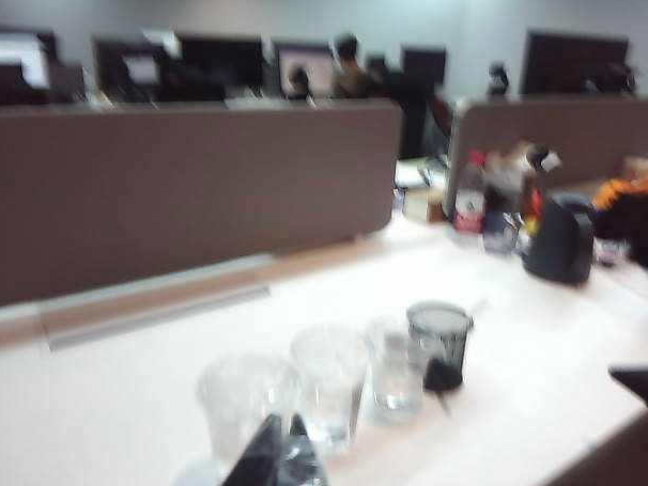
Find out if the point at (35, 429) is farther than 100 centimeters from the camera no
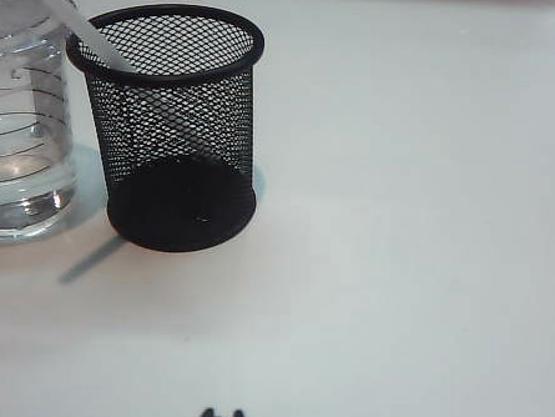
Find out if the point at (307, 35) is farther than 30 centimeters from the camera yes
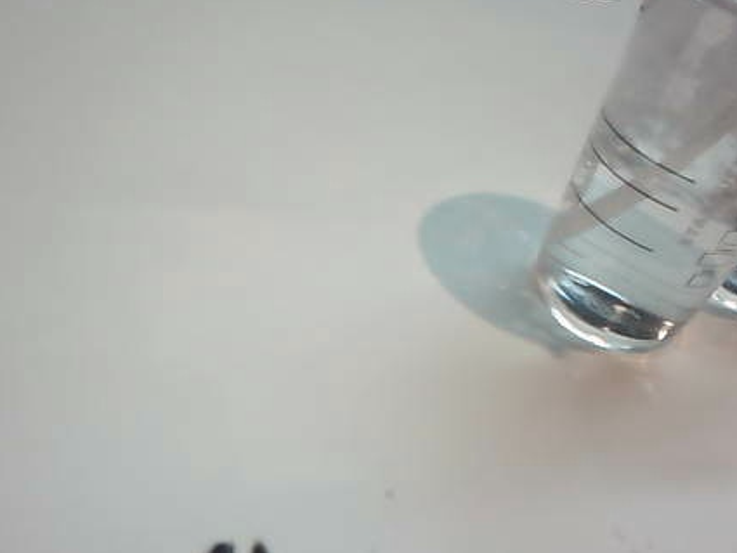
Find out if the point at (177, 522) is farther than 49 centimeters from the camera no
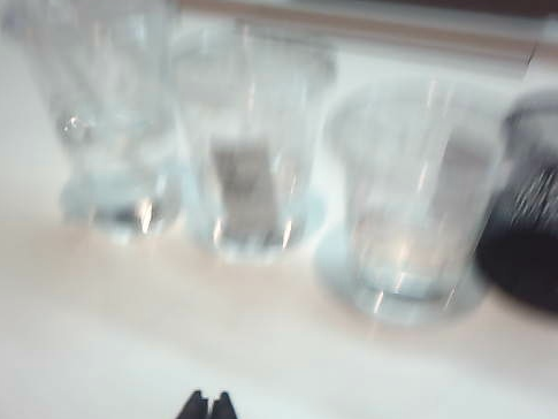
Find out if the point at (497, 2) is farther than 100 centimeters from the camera no
